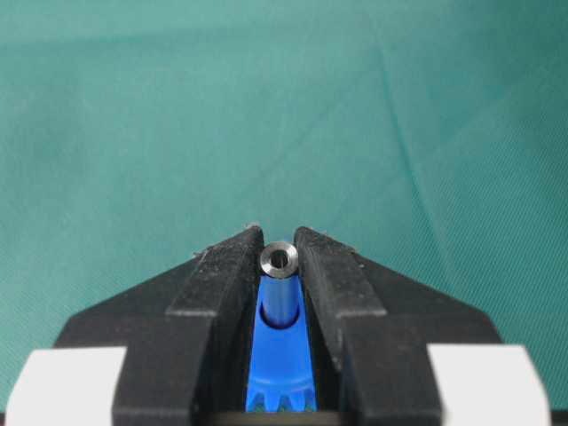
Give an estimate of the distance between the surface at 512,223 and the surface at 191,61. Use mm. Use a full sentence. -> The vector from the surface at 512,223 to the surface at 191,61 has a length of 177 mm.
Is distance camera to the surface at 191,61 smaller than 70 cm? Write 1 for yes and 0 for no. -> 1
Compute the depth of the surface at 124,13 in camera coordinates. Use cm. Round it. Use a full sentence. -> The surface at 124,13 has a depth from the camera of 31 cm.
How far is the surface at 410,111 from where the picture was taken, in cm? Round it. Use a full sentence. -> The surface at 410,111 sits 29 cm from the camera.
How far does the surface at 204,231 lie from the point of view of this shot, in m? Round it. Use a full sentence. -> The distance from the camera to the surface at 204,231 is 0.26 m.
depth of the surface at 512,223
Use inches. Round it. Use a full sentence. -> The estimated depth of the surface at 512,223 from the camera is 10 in.
